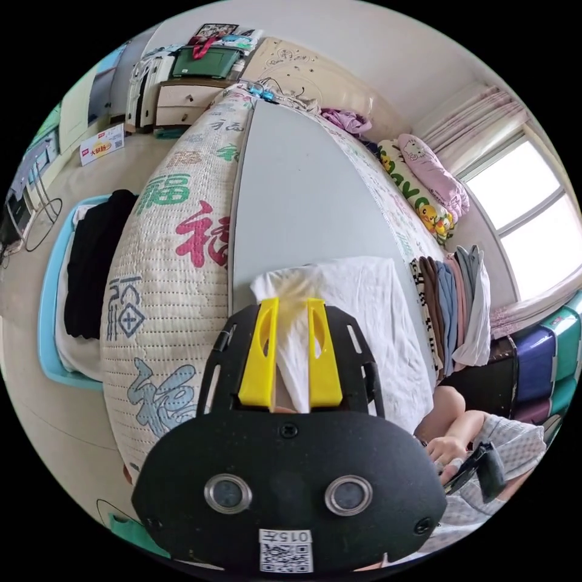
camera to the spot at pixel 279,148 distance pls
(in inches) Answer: about 17.5in
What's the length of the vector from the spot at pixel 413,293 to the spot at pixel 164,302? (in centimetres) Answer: about 67.4cm
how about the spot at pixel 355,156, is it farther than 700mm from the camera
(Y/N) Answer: Y
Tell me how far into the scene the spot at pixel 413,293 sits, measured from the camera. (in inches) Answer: about 20.1in
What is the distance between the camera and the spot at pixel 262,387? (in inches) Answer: about 2.6in
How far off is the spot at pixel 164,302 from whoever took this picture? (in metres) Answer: about 0.186m
